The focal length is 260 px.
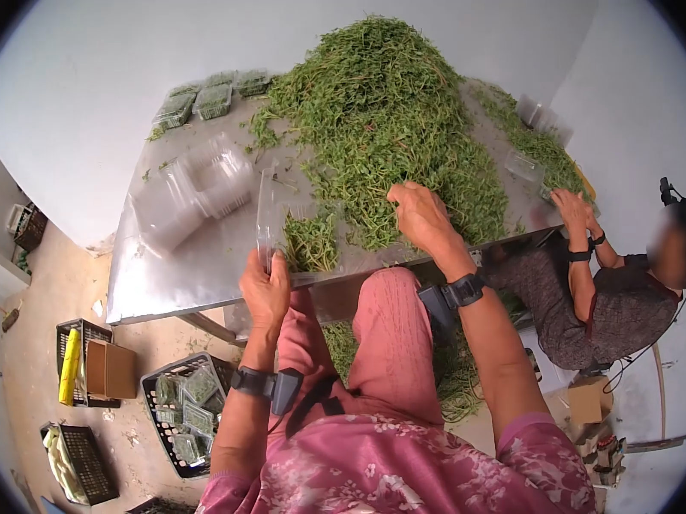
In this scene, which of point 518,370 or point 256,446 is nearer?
point 518,370

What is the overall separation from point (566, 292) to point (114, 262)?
1.231m

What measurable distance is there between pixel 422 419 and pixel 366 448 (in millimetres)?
189

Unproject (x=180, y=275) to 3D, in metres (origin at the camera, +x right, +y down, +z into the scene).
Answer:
(-0.289, 0.030, 0.403)

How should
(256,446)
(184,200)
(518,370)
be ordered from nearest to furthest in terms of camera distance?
(518,370) → (256,446) → (184,200)

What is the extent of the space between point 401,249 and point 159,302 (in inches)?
17.48

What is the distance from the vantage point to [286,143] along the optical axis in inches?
22.72

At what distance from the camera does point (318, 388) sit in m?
0.524

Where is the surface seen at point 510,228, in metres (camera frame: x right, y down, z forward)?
(0.379, -0.066, 0.510)

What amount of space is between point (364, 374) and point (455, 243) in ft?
0.906

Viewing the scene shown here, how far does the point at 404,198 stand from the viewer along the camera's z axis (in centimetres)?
35.6

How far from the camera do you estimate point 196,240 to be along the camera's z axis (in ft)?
1.462

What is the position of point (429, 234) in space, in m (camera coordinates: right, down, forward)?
(0.113, -0.030, 0.335)

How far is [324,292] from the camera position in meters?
1.021

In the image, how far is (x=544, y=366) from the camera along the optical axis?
0.692 metres

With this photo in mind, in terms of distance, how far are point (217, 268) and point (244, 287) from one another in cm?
10.4

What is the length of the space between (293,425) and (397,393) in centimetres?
18.9

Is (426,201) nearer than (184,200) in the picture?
Yes

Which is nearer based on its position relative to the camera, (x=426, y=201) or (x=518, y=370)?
(x=518, y=370)

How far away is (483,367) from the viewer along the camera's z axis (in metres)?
0.303

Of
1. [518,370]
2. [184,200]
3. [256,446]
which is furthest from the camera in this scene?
[184,200]

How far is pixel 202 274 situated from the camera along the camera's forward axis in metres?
0.409

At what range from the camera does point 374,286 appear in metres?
0.427
